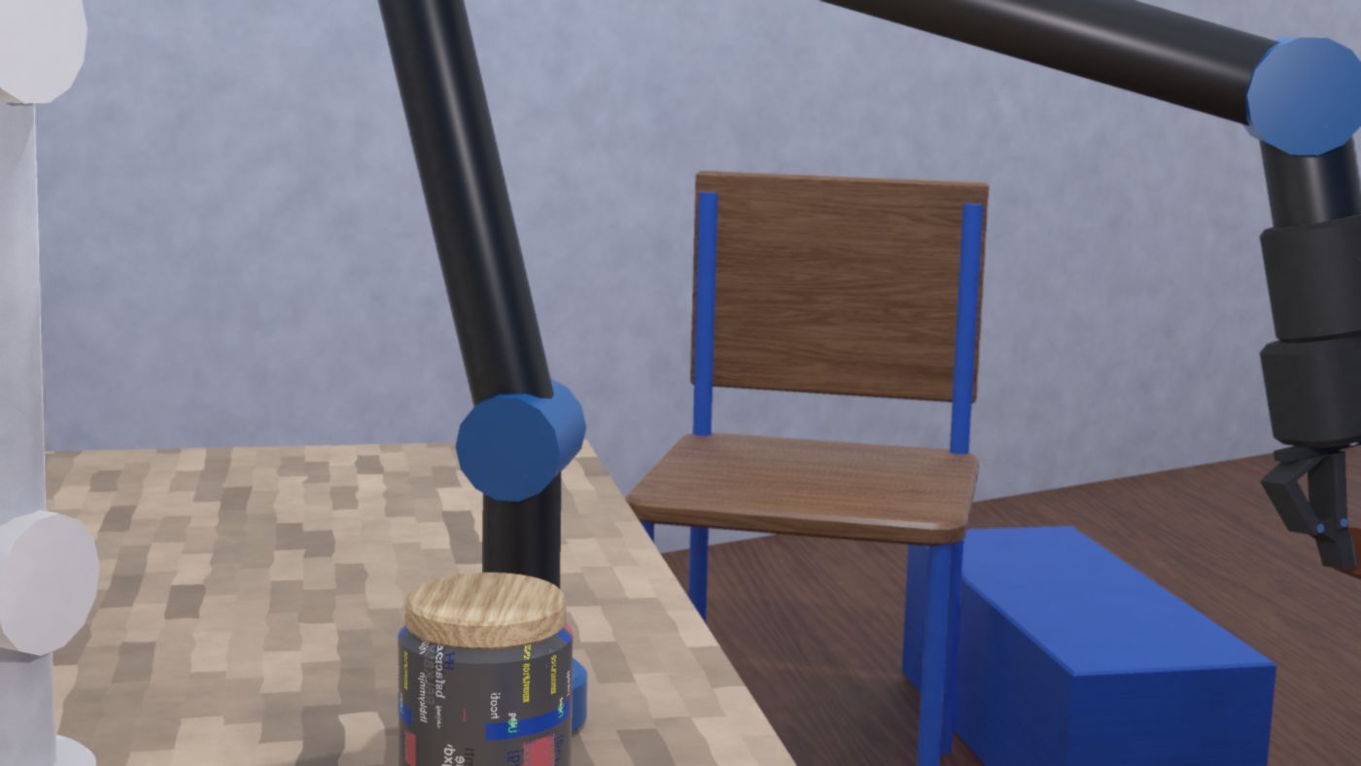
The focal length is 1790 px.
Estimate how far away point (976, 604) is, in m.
2.645
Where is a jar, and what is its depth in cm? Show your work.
Location: (485, 673)
Edges: (398, 669), (572, 669)
Span in pixels = 572 - 398 = 174 px
True span ≈ 8.6 cm
Depth = focal length * true span / span in pixels = 1790 * 8.6 / 174 = 88.5 cm
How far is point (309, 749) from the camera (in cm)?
105.9
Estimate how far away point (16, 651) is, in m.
0.910
